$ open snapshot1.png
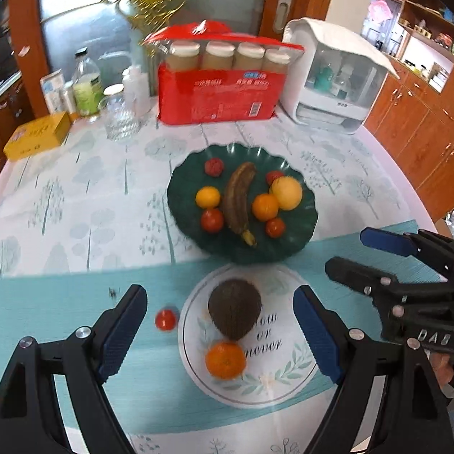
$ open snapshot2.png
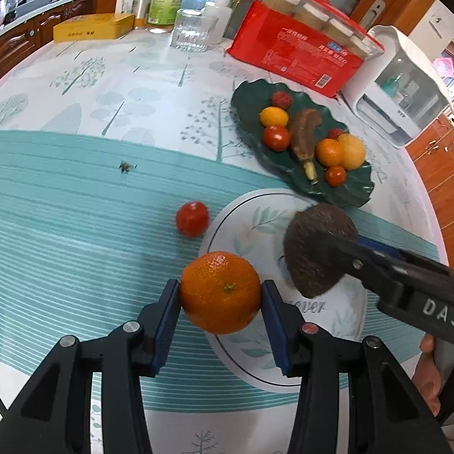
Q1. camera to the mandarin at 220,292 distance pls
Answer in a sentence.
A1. From the viewpoint of this photo, the mandarin at 220,292 is 10.4 centimetres away.

